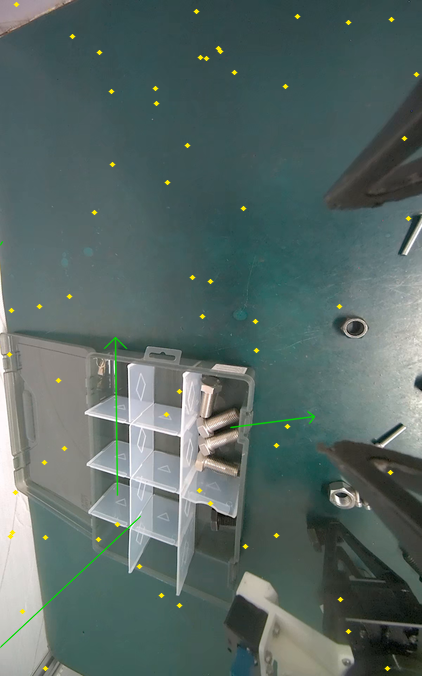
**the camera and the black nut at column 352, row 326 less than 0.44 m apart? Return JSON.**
{"answer": true}

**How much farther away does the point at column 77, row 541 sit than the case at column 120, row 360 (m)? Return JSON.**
{"answer_m": 0.160}

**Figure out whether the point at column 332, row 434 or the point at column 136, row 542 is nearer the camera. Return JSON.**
{"answer": "point at column 332, row 434"}

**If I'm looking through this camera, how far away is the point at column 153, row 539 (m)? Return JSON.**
{"answer_m": 0.355}

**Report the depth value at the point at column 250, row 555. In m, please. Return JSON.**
{"answer_m": 0.332}

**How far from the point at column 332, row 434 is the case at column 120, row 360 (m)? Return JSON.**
{"answer_m": 0.250}

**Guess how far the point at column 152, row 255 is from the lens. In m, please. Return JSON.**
{"answer_m": 0.311}

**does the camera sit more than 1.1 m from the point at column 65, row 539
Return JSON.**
{"answer": false}

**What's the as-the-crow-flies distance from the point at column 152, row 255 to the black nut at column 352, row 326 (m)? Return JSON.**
{"answer_m": 0.238}

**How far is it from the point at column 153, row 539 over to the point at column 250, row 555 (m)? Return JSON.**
{"answer_m": 0.134}

